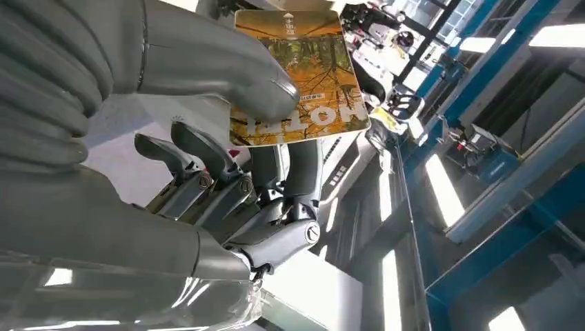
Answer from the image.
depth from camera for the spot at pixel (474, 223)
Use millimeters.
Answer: Somewhere near 2489 millimeters.
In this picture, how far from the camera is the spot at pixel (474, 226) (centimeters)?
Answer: Maybe 250.8 centimeters.
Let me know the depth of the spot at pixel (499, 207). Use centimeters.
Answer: I'd say 236.8 centimeters.
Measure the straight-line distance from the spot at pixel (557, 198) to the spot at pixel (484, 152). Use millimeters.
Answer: They're about 550 millimeters apart.
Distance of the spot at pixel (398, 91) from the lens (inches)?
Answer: The spot at pixel (398, 91) sits about 85.9 inches away.
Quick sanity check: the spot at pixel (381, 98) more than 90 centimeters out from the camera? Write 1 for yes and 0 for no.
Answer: 1
